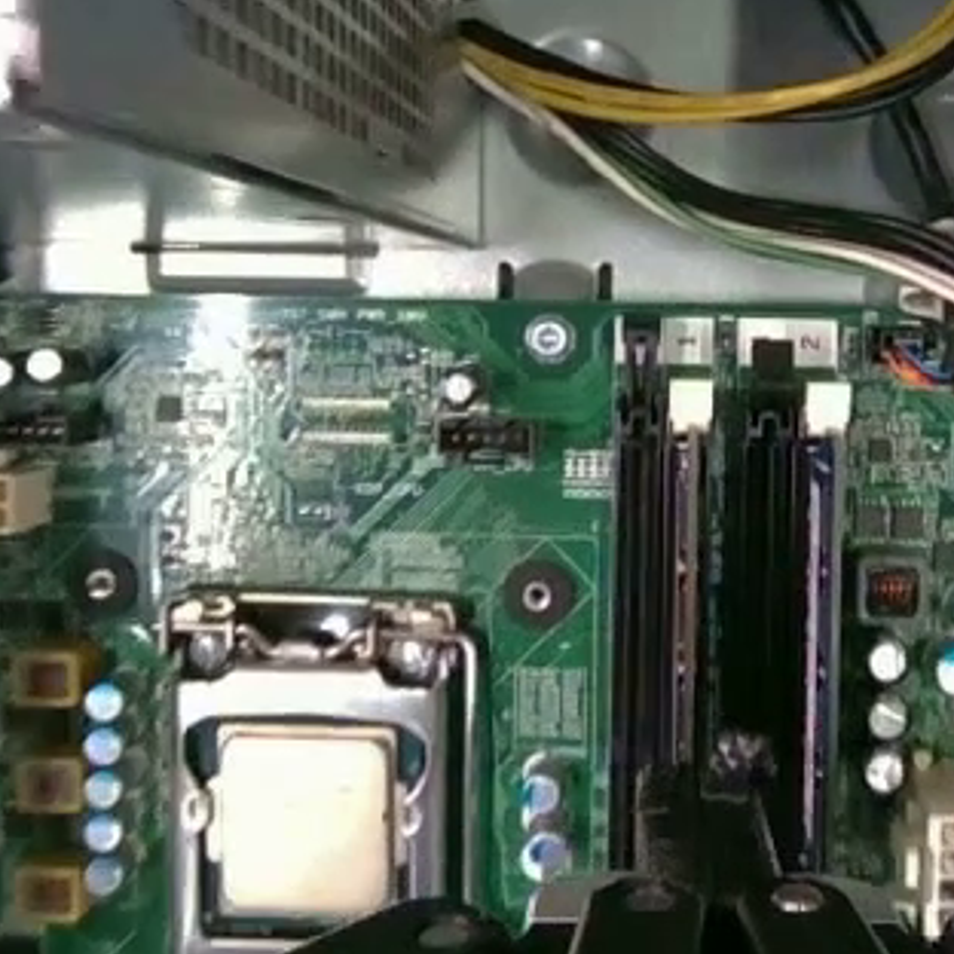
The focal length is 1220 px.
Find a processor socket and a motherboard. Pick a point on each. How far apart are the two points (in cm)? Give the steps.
Processor socket: pixel (325, 707), depth ≈ 20.0 cm
Motherboard: pixel (114, 643), depth ≈ 20.6 cm
Difference across the image ≈ 3.9 cm
Depth difference = 20.6 - 20.0 = 0.6 cm
Straight-line distance = sqrt(difference across the image^2 + depth difference^2) = sqrt(3.9^2 + 0.6^2) = 3.9 cm
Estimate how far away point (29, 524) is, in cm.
20.1
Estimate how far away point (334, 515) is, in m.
0.205
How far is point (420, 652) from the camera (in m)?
0.202
